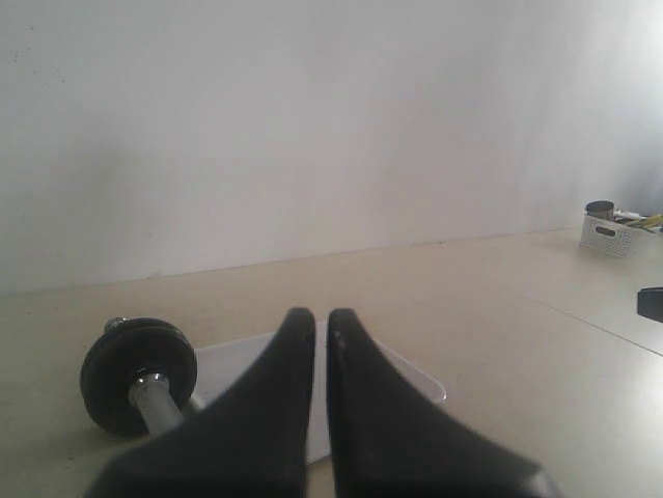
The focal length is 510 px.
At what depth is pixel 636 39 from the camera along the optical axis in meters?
1.133

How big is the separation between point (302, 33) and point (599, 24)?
28.00 inches

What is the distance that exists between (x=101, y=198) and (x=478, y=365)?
18.33 inches

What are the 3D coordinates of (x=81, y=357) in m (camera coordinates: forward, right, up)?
(0.487, -0.234, -0.101)

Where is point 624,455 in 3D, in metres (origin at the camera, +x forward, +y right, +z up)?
(0.443, 0.246, -0.174)

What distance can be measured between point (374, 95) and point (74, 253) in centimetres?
47.1

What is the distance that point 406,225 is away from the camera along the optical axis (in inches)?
36.84

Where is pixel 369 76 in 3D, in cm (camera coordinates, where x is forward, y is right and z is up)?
(75.9, 5.8, 26.0)

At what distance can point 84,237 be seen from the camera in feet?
1.971

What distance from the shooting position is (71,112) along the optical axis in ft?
1.780

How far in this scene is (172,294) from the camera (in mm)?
636

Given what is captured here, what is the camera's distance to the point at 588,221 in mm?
1158

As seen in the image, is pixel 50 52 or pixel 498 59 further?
pixel 498 59

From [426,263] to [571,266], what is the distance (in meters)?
0.307

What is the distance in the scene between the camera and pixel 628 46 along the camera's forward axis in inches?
44.17

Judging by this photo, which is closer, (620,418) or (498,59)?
(620,418)

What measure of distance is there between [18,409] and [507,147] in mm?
917

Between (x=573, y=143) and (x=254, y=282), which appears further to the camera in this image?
(x=573, y=143)

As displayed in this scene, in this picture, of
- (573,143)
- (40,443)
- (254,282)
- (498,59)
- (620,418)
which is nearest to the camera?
(40,443)

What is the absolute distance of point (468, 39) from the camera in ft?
2.782

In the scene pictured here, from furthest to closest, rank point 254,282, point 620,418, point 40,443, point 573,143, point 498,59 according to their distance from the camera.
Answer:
point 573,143 > point 498,59 > point 254,282 > point 620,418 > point 40,443

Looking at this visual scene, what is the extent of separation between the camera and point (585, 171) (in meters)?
1.228

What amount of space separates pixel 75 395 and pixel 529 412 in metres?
0.404
